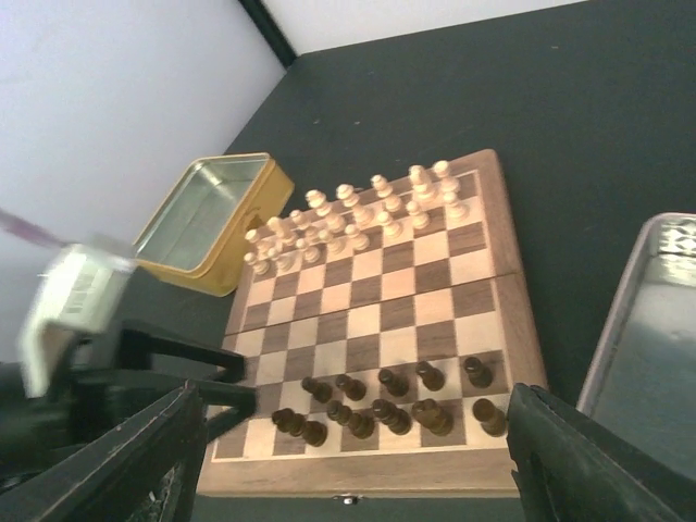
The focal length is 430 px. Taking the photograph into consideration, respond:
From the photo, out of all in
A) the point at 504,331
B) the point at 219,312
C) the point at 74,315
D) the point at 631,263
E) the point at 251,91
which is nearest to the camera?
the point at 74,315

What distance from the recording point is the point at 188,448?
0.283 ft

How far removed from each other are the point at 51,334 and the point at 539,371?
0.279 m

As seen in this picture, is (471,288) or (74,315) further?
(471,288)

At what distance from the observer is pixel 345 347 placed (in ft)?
1.161

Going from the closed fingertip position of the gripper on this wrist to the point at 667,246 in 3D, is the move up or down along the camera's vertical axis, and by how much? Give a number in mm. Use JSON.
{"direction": "up", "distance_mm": 44}

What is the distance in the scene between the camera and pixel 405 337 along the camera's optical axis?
0.330m

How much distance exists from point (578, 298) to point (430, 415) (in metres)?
0.143

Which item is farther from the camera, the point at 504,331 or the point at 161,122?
the point at 161,122

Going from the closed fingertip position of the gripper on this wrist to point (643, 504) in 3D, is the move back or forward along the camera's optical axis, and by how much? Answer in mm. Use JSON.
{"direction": "back", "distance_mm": 43}

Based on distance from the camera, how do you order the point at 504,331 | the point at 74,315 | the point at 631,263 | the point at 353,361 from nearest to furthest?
1. the point at 74,315
2. the point at 631,263
3. the point at 504,331
4. the point at 353,361

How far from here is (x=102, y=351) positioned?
0.227 meters

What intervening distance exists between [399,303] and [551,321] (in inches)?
4.49

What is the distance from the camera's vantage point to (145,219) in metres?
0.739

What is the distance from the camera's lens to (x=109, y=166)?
2.239ft

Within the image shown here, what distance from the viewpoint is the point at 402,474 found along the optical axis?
0.276 metres

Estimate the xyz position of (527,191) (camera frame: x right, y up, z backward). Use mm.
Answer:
(165, 63, -379)

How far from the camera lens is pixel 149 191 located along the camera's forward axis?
735 millimetres

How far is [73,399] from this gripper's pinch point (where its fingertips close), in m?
0.172

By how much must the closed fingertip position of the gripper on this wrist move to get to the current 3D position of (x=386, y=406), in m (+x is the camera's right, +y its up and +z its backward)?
(0.024, -0.058, -0.173)

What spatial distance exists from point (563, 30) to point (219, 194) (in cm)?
50.9

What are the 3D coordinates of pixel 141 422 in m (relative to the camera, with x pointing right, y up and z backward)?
(-0.035, -0.028, -0.073)

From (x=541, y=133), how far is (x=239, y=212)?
1.098ft

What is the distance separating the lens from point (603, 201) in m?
0.338

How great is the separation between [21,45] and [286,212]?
435 millimetres

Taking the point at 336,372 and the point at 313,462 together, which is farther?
the point at 336,372

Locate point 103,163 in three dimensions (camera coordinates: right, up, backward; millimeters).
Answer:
(-383, 158, -675)
